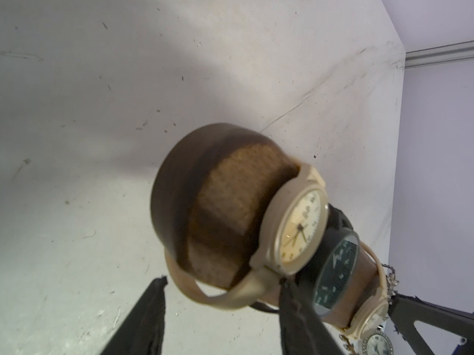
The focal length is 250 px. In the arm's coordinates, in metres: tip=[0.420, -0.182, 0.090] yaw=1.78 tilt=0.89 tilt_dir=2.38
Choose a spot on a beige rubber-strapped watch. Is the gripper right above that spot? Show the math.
Beige rubber-strapped watch: pixel (297, 211)
Spot straight below the gripper: (137, 243)
Gap right in the picture ≈ 0.006 m
Gap up in the picture ≈ 0.032 m
Picture right, in the arm's axes = (cos(yaw), sin(yaw)) = (cos(1.78), sin(1.78)) = (-0.208, 0.978)
Picture up, in the arm's axes = (-sin(yaw), cos(yaw)) = (-0.978, -0.208)
Move = gap right × picture right + gap up × picture up = 0.006 × (-0.208, 0.978) + 0.032 × (-0.978, -0.208) = (-0.033, -0.001) m
New position = tip + move = (0.420, -0.182) + (-0.033, -0.001) = (0.387, -0.183) m
Distance to move = √((-0.033)² + (-0.001)²) = 0.033 m
Lined up (within 0.02 m)? 0.033 ≥ 0.02, so no
